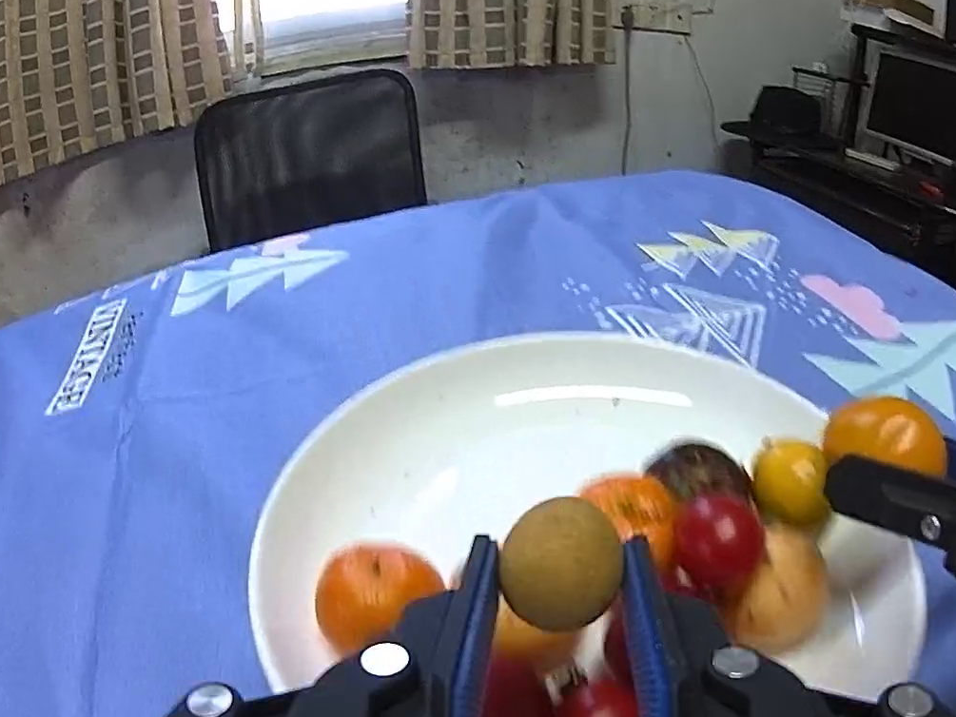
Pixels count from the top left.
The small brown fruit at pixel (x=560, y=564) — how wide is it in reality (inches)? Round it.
1 inch
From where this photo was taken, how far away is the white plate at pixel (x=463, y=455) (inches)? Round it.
11 inches
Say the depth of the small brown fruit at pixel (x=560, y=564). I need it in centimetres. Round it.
11 centimetres
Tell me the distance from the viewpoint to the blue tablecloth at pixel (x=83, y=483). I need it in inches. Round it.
10 inches
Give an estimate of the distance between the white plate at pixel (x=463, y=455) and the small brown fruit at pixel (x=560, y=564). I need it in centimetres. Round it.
17 centimetres
